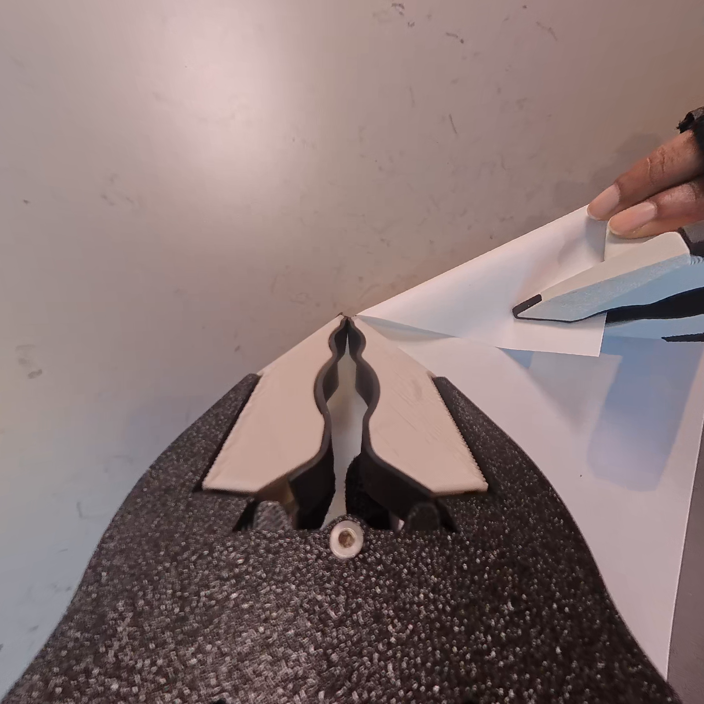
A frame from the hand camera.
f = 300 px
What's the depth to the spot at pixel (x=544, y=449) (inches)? About 6.4in.
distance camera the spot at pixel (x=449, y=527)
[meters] Roughly 0.059m.
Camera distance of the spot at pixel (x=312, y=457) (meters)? Around 0.070m.
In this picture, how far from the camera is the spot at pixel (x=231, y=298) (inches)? That's 5.8in.
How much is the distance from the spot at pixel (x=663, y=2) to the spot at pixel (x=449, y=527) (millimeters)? ~371mm
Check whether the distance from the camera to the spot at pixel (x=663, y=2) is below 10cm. no
